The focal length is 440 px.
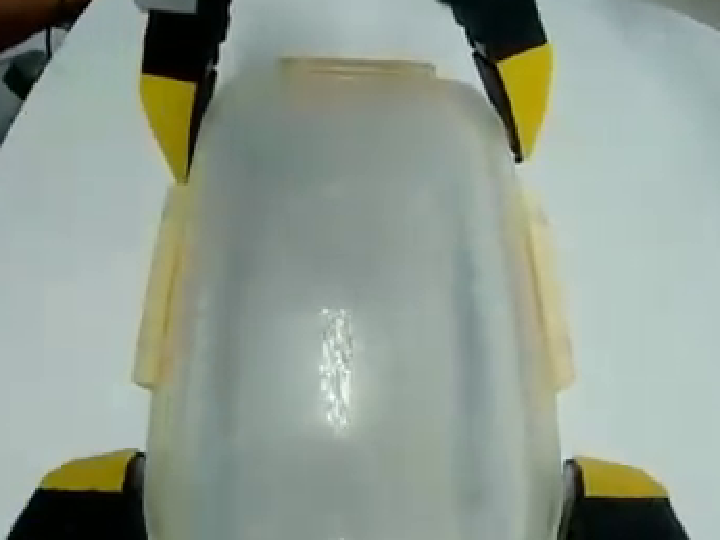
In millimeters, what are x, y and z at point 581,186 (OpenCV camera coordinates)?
(131, -48, 234)

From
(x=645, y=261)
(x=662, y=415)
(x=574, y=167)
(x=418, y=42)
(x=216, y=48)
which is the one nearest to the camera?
(x=216, y=48)

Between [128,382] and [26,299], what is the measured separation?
80mm

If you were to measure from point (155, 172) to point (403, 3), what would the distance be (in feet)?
0.757

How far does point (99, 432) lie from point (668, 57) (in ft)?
1.738

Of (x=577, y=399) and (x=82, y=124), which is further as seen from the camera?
(x=82, y=124)

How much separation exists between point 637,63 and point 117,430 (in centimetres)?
45.5

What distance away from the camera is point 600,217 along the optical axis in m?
0.225

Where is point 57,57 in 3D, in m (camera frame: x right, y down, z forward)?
(-0.243, -0.168, 0.260)

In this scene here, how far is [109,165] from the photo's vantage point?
0.716 ft

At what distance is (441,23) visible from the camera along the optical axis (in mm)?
290

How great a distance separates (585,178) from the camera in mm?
236

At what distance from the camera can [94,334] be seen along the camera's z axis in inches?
7.04

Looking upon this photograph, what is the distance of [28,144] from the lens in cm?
22.2

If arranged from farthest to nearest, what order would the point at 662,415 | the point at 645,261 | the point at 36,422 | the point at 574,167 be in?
1. the point at 574,167
2. the point at 645,261
3. the point at 662,415
4. the point at 36,422

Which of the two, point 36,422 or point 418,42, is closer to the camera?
point 36,422

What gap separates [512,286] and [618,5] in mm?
423

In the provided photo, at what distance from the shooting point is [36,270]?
0.189 m

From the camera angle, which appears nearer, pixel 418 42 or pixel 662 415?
pixel 662 415

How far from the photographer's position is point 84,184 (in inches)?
8.34

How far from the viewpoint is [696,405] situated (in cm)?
18.1

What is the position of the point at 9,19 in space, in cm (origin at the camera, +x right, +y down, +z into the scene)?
(-44.8, -31.4, 35.7)

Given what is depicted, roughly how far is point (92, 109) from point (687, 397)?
0.398 meters
